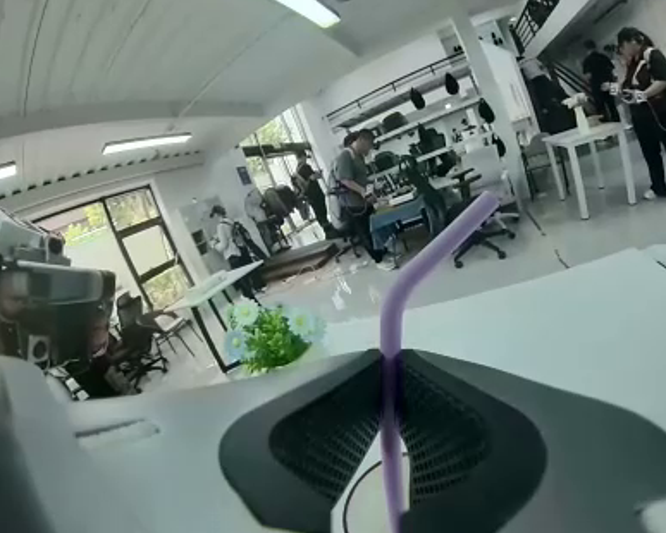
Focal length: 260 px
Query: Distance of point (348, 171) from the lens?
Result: 253.7 centimeters
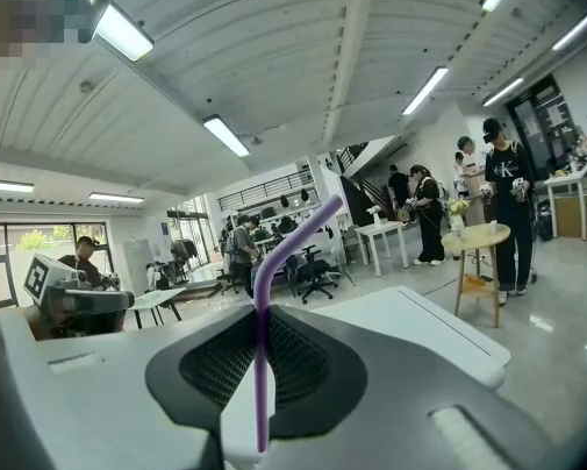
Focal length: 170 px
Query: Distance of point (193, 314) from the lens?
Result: 294.1 centimeters
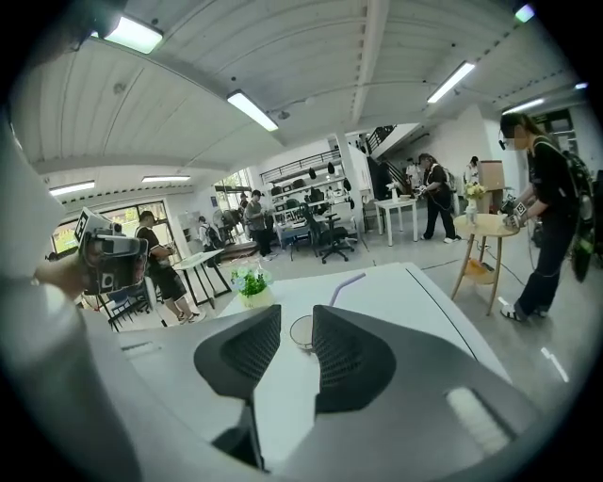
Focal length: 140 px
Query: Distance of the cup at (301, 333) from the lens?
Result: 27.0 centimeters
